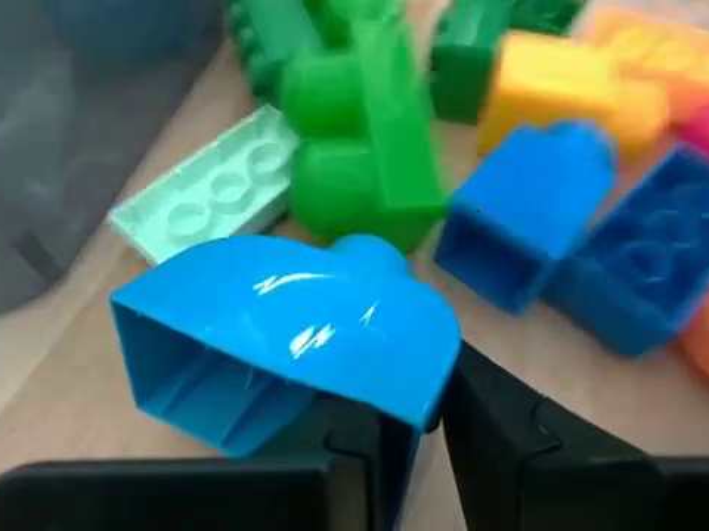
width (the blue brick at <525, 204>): 3.0 centimeters
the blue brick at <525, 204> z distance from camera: 11.7 centimeters
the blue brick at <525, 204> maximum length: 5.8 centimeters
